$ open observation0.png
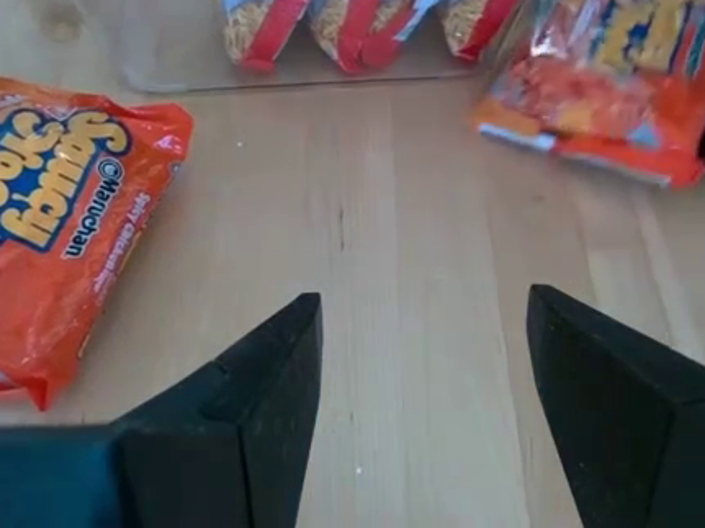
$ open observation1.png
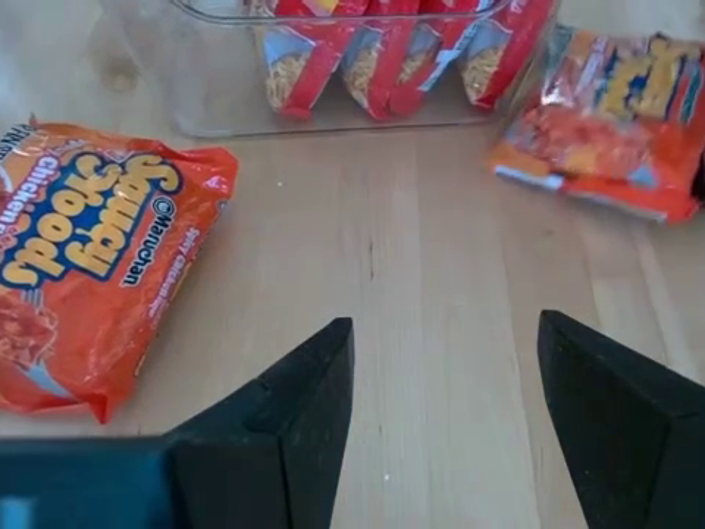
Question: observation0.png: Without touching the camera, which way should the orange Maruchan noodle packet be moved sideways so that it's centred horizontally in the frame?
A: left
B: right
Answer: B

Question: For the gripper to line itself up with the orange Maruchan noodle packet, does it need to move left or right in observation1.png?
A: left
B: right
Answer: A

